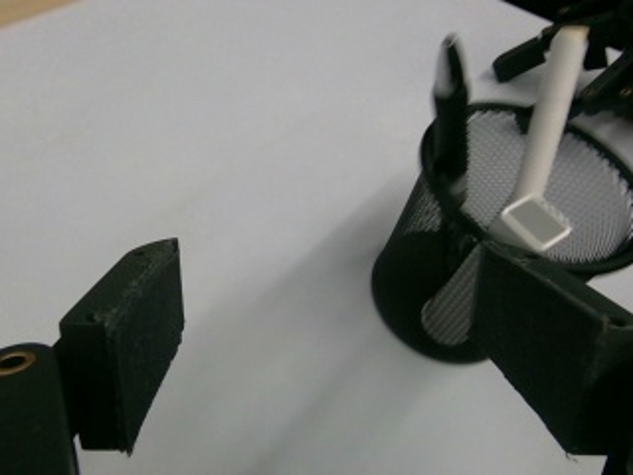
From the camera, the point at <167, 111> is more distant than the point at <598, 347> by 24.1 cm.
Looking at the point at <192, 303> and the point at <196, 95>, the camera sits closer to the point at <192, 303>.
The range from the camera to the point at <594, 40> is 34.9 cm.
